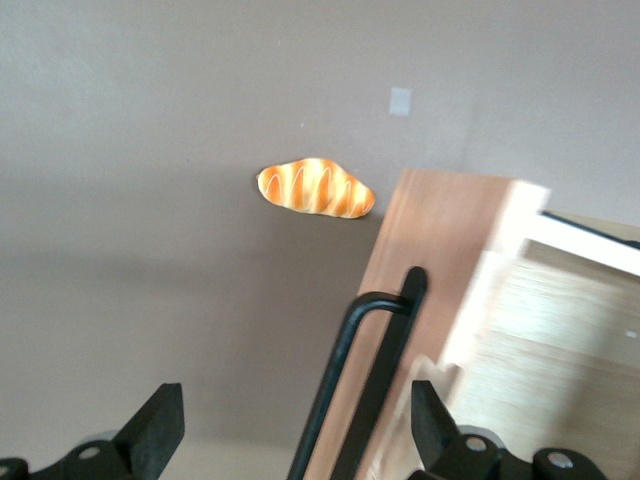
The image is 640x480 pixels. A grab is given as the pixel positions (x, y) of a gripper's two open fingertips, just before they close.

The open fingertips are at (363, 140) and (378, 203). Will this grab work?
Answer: No

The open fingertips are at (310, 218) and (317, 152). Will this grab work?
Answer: Yes

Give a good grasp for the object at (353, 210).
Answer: [[312, 221], [322, 150]]

